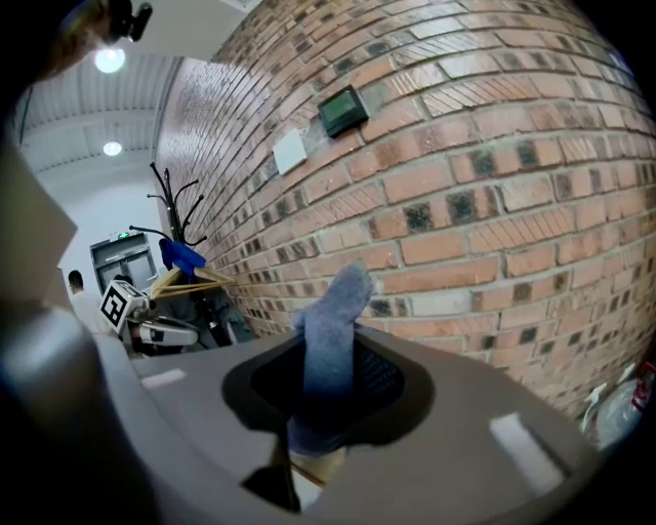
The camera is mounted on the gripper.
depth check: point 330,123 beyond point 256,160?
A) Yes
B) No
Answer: B) No
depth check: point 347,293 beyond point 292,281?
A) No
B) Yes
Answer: A) No
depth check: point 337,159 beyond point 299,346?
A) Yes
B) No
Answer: A) Yes
